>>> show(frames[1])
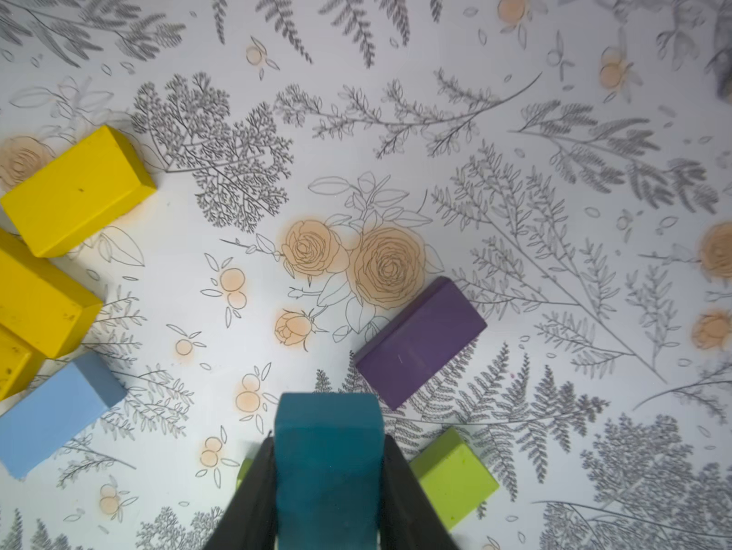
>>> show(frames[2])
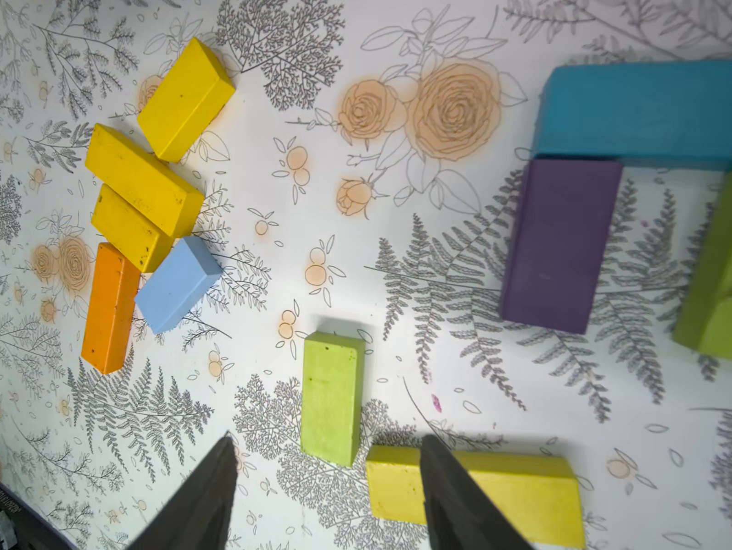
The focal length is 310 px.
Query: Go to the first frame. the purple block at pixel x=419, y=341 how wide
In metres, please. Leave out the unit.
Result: 0.031
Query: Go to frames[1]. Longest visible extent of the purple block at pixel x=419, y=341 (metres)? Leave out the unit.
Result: 0.060
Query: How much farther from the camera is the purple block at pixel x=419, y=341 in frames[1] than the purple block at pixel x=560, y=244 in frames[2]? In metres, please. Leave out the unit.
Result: 0.029
